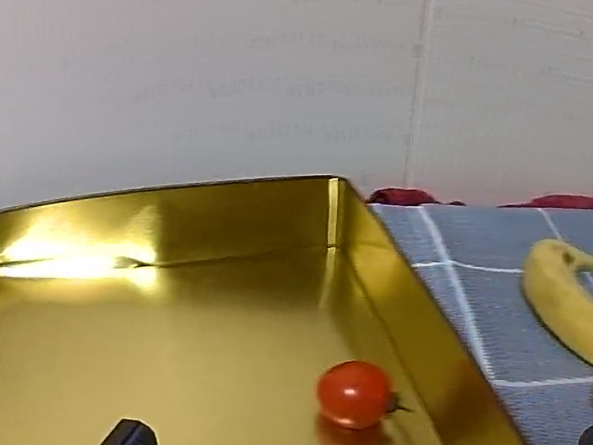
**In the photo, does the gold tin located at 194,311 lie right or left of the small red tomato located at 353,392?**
Left

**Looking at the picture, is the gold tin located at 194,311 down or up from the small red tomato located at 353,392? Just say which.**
Up

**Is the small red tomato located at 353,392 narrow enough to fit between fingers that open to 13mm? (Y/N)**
N

